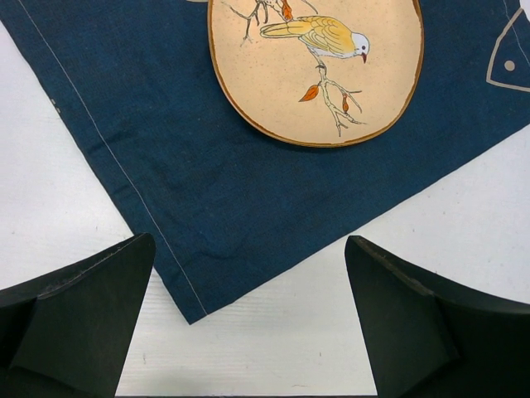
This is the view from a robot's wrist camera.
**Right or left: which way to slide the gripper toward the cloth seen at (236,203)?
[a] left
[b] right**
[a]

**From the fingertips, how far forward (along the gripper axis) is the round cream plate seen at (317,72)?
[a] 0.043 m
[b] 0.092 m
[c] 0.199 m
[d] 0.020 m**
[c]

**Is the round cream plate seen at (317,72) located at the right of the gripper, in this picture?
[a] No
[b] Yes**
[b]

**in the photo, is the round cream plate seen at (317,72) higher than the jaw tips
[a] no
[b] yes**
[b]

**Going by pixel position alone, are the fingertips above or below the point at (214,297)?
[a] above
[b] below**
[a]

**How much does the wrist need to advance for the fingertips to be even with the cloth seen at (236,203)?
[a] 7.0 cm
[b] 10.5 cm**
[b]

